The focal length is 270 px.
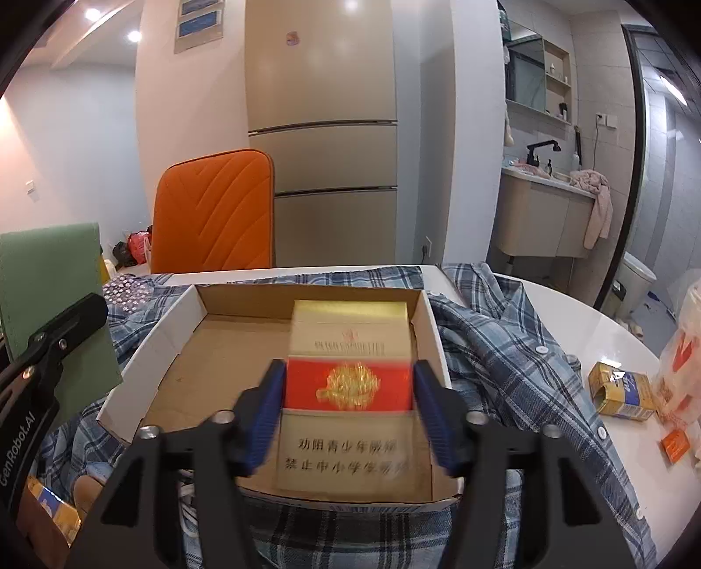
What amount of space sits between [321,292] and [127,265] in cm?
301.3

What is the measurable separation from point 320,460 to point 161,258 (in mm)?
596

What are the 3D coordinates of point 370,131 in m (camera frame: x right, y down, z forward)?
(0.071, -0.560, 0.797)

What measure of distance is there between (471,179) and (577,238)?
2.731 ft

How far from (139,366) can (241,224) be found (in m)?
0.282

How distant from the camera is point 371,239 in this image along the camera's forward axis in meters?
1.019

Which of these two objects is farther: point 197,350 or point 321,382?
point 197,350

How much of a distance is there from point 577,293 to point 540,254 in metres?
0.677

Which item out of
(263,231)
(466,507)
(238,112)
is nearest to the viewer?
(466,507)

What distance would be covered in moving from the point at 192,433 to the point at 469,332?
0.204m

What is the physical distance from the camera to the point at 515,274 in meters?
1.730

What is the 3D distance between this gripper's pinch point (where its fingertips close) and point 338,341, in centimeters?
2.1

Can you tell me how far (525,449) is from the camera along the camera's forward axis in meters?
0.060

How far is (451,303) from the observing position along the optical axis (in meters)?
0.259

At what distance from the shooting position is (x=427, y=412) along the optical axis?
0.296 feet

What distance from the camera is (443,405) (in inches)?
3.31

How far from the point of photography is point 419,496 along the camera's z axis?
0.127m

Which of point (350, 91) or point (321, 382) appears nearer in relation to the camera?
point (321, 382)

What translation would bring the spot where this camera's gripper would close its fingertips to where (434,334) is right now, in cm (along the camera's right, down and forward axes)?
(6.2, -0.8, 6.2)

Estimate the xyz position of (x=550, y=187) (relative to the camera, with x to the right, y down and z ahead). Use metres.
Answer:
(0.966, -0.516, 0.951)

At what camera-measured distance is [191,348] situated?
235mm

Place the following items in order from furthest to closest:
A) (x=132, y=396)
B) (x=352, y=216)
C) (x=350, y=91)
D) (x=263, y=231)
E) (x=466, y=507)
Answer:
(x=352, y=216)
(x=350, y=91)
(x=263, y=231)
(x=132, y=396)
(x=466, y=507)

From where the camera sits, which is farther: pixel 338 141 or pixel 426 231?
pixel 426 231

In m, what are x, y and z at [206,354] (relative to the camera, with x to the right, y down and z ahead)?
(-0.139, 0.057, 0.229)

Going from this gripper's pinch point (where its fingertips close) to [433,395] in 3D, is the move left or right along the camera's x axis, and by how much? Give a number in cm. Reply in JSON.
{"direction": "right", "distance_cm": 2.9}

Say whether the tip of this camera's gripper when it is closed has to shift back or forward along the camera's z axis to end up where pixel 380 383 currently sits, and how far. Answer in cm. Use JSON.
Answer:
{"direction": "back", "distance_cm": 2.2}

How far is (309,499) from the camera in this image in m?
0.099
